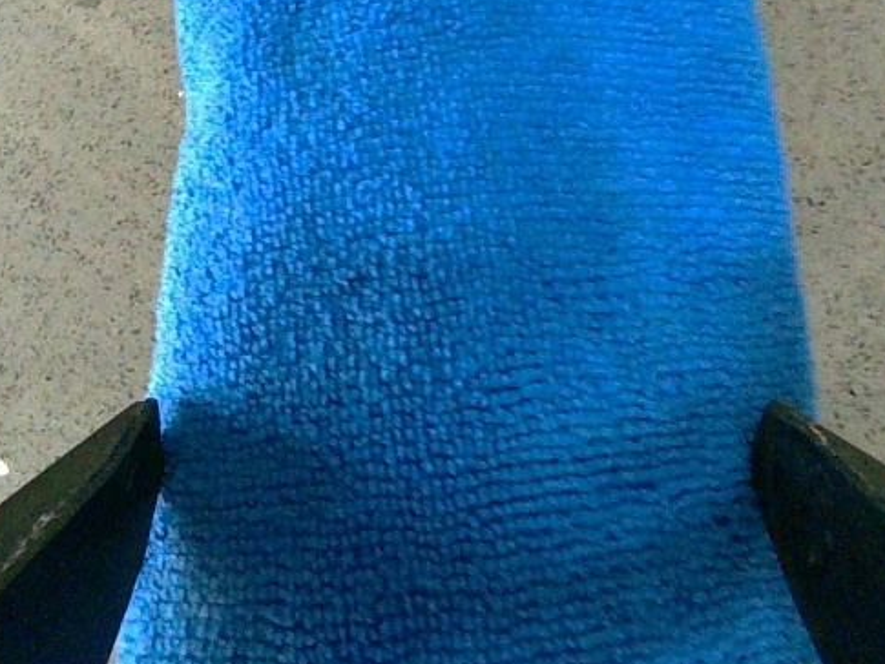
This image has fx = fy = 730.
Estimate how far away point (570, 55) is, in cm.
11.0
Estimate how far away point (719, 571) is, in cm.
9.1
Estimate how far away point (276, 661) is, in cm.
8.4
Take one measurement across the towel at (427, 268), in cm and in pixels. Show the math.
True span ≈ 9.2 cm
Opposite edges: (165, 268), (794, 268)
Apparent span = 794 − 165 = 629 px
